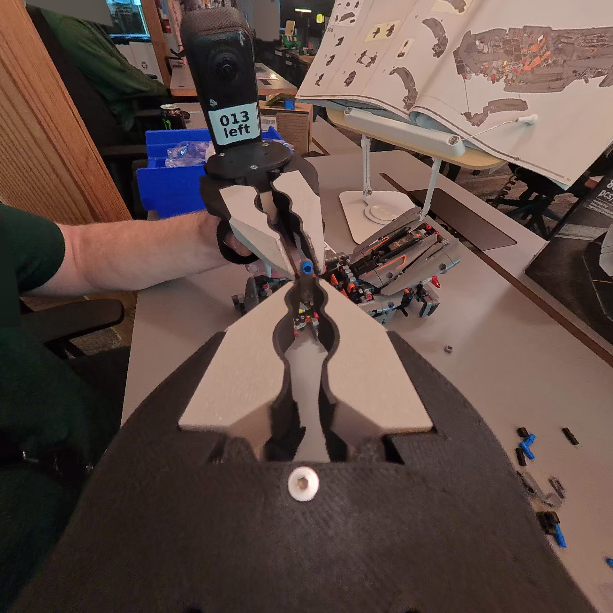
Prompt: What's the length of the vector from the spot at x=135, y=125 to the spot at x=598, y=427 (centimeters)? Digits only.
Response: 182.6

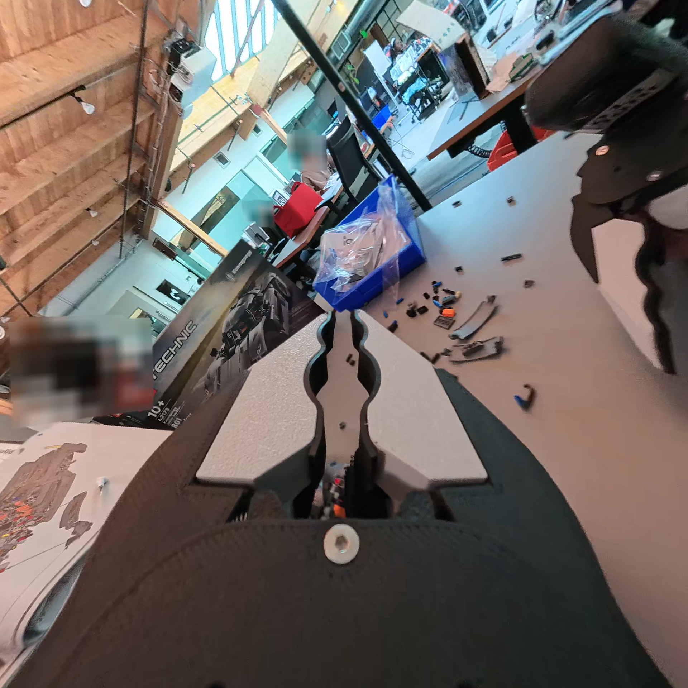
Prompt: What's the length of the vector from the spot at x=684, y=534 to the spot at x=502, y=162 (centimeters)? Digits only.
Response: 212.8

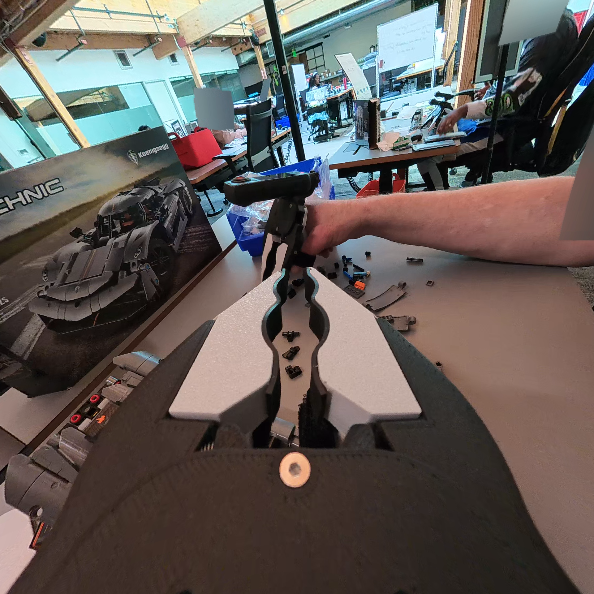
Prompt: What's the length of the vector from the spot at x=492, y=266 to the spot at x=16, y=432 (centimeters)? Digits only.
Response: 68.6

